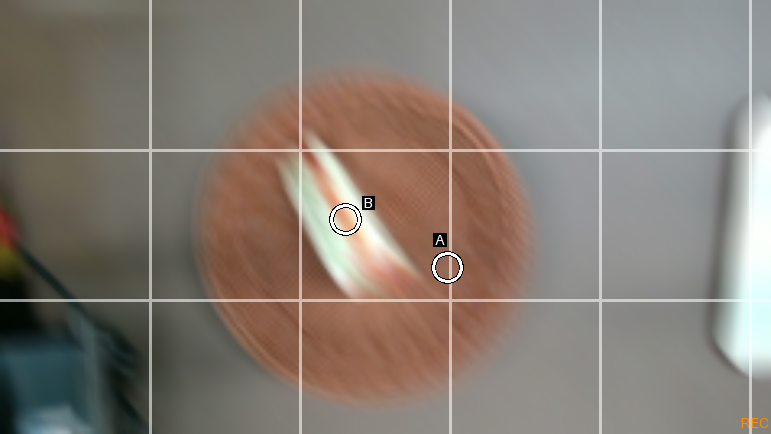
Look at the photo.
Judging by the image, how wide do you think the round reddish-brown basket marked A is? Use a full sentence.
The true width of the round reddish-brown basket marked A is 29.1 cm.
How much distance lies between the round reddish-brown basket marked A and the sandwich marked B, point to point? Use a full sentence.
The round reddish-brown basket marked A and the sandwich marked B are 13.9 cm apart.
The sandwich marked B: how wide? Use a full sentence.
The physical width of the sandwich marked B comes out to 5.3 cm.
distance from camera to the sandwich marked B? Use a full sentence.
The camera depth at the sandwich marked B is 43.3 cm.
